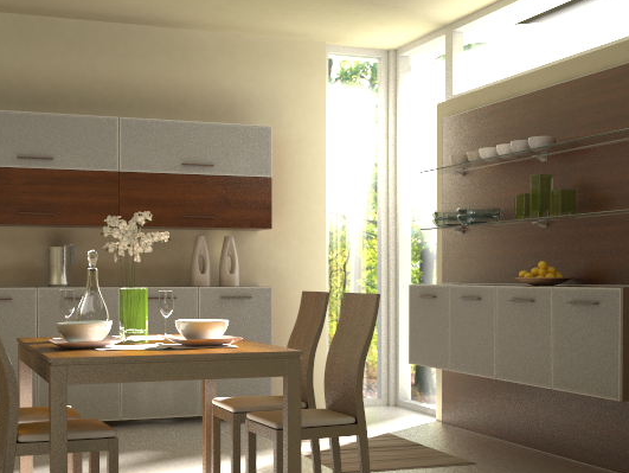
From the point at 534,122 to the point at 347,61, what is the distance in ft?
8.55

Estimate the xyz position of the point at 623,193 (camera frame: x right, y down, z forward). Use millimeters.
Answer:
(1697, -234, 5734)

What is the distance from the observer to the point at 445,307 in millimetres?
6945

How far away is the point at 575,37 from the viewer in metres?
6.49

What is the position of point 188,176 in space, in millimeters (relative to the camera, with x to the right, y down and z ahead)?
(-928, -443, 7871)

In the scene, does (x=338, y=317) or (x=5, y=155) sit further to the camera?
(x=338, y=317)

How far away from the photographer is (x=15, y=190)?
7.44 metres

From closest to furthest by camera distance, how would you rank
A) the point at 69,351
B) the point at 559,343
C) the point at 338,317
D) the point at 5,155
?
the point at 69,351
the point at 559,343
the point at 5,155
the point at 338,317

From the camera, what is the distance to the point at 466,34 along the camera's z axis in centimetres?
781

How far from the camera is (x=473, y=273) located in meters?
7.31

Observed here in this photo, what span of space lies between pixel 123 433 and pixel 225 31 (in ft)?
10.5

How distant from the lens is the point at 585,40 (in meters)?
6.38

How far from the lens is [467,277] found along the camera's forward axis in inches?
291

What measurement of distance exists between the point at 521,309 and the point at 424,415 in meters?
2.37

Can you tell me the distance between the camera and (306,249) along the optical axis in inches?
336

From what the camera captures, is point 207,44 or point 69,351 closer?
point 69,351

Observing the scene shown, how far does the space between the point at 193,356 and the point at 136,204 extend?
12.4 feet

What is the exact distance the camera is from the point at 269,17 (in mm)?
7855

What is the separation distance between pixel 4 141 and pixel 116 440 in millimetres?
3757

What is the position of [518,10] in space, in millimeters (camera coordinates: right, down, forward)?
(1371, -1517, 7131)

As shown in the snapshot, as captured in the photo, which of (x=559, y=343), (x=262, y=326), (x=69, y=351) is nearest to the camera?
(x=69, y=351)

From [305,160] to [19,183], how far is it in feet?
7.48
